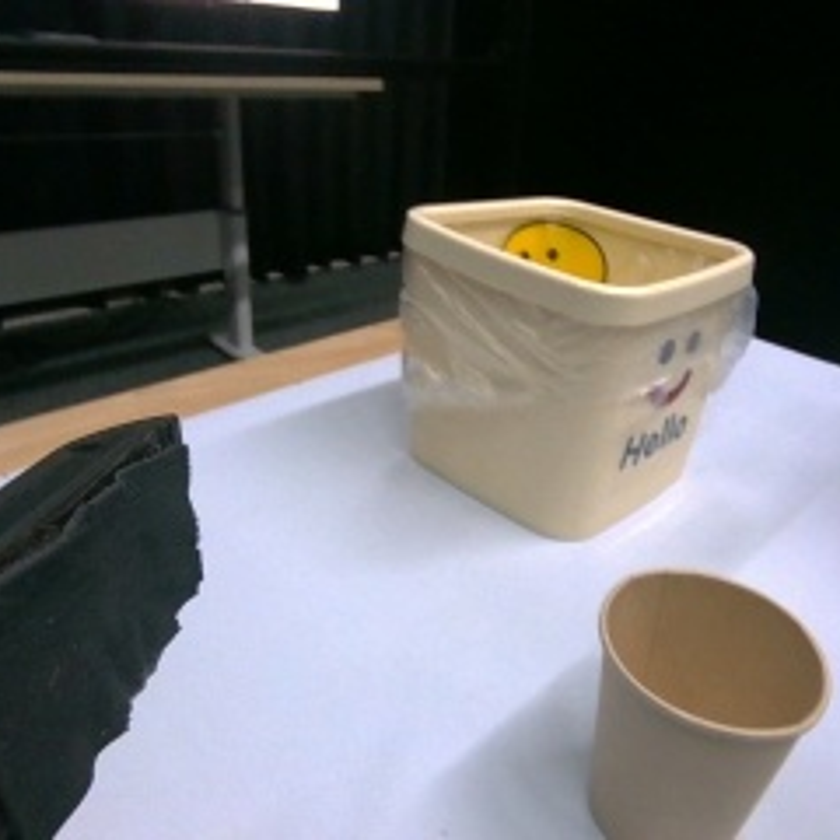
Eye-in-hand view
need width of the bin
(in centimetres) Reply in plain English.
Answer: Around 20.4 cm, I'd say.
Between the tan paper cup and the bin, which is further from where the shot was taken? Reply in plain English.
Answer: My answer is the bin.
